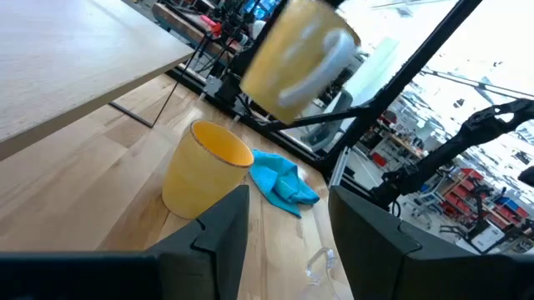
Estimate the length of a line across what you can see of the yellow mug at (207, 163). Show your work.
True span ≈ 12.3 cm
Edges: (177, 214), (229, 130)
Span in pixels = √((229 - 177)² + (214 - 130)²) = 99 px
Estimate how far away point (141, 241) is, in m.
0.277
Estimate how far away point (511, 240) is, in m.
3.279
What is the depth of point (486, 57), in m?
3.347
